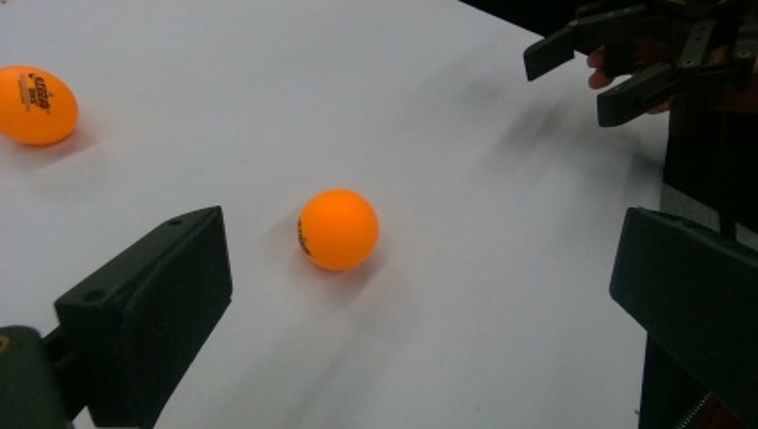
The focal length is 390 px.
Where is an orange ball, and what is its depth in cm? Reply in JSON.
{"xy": [38, 100], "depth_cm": 19.3}
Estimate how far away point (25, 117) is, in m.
0.19
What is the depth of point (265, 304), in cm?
18.3
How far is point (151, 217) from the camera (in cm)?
20.0
